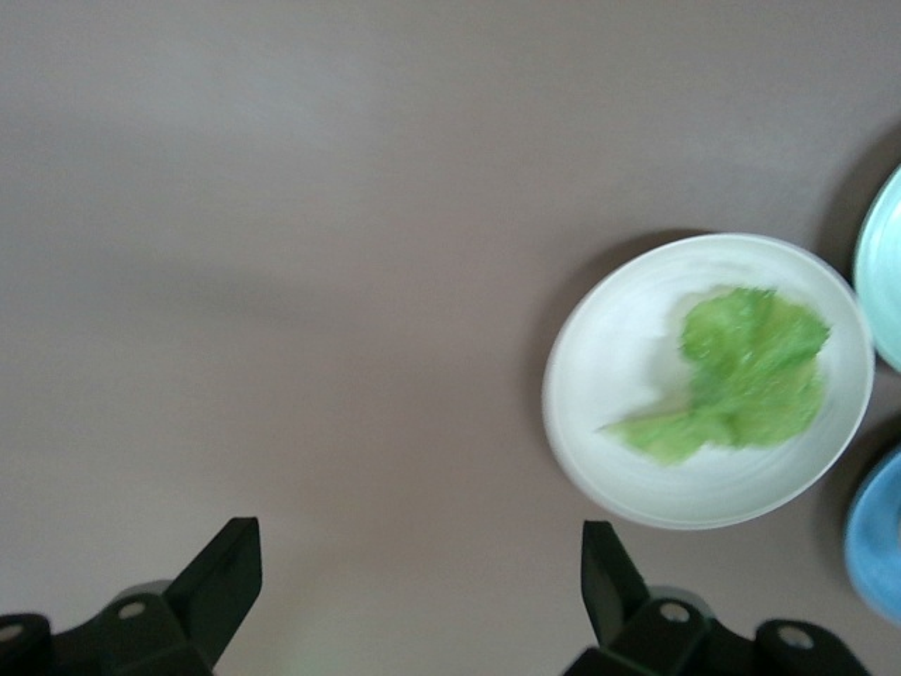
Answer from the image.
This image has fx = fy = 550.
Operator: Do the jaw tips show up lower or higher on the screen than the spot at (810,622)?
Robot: Higher
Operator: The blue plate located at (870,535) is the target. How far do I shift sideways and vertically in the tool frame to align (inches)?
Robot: Right 13.4 inches, then down 4.5 inches
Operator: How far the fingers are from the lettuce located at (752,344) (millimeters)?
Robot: 323 millimeters
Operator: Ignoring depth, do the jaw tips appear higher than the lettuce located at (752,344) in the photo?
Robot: No
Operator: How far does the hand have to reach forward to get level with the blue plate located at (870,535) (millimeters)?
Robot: 258 millimeters
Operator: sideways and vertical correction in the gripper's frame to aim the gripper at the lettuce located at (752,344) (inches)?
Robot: Right 8.8 inches, then up 1.7 inches
